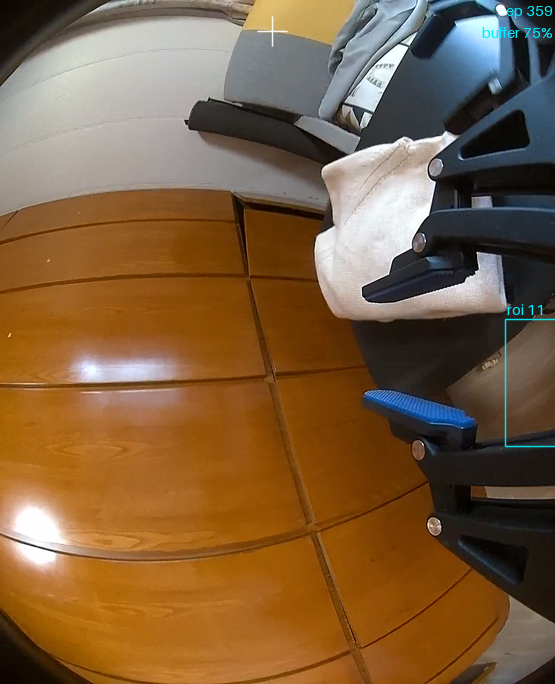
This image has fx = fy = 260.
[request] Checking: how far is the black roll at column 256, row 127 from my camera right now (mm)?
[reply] 852
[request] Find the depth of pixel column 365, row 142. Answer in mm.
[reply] 476
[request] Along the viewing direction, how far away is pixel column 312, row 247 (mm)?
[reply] 1068
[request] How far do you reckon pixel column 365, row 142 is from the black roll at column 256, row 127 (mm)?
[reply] 702
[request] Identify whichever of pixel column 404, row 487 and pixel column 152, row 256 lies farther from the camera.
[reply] pixel column 152, row 256
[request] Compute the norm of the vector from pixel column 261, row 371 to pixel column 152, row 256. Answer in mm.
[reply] 573
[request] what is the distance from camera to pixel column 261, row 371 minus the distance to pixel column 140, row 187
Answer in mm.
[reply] -359
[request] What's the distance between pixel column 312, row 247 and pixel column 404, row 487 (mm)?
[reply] 963
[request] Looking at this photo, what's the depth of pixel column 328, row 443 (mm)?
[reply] 625
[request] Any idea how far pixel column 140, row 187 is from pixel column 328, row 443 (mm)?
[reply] 1495
